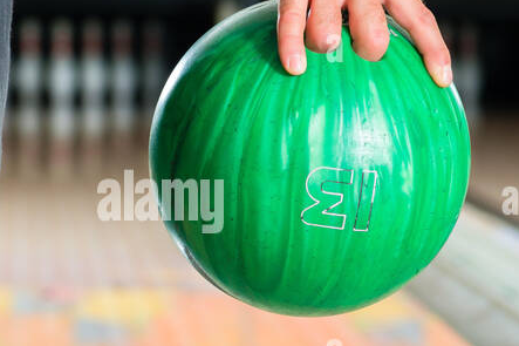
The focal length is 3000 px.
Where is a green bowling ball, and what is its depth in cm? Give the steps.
Position in the image: (307, 168)
Edges: (154, 128), (459, 203)
Span in pixels = √((459 − 154)² + (203 − 128)²) = 314 px
Real span ≈ 22.0 cm
Distance from the camera = focal length × real span ÷ span in pixels = 3000 × 22.0 ÷ 314 = 210.2 cm
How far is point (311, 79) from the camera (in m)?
2.06
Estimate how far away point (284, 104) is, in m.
2.07
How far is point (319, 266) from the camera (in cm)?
209.8
